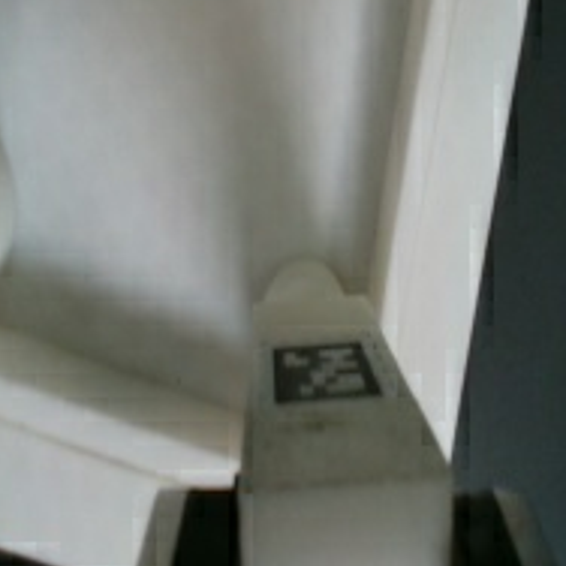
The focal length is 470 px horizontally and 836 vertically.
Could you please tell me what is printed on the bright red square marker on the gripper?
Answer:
The marker is black and white, not red; it shows a blocky pattern.
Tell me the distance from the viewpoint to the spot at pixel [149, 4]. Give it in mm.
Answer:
151
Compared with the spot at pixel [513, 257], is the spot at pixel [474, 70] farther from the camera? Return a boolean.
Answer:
False
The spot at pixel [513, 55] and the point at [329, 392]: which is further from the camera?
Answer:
spot at pixel [513, 55]
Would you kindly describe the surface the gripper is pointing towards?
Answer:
It is a plain, pale surface with raised, light-coloured edges, like the inside of a shallow box or tray.
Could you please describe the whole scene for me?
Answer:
A pale gripper with a square patterned marker reaches in from the bottom of the view, near the corner of a light-coloured, tray-like area with raised edges. Soft shadows fall across the plain surface, and a dark area lies beyond the edge on the right. Part of a pale, rounded shape is also visible at the left edge.
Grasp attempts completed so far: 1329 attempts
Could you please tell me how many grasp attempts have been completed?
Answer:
1329 attempts
